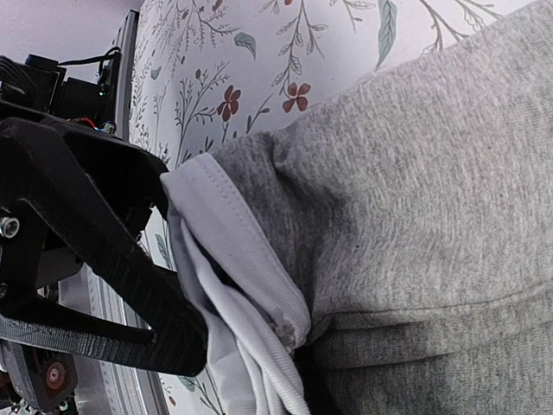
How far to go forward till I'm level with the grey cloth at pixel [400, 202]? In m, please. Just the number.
0.011

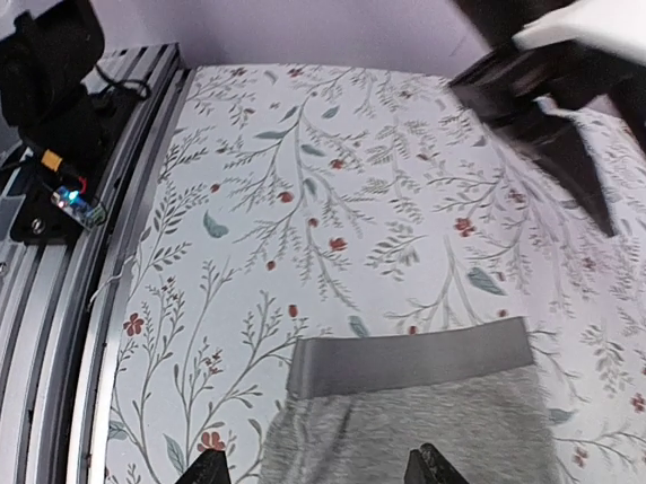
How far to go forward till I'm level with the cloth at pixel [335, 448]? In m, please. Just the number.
0.075

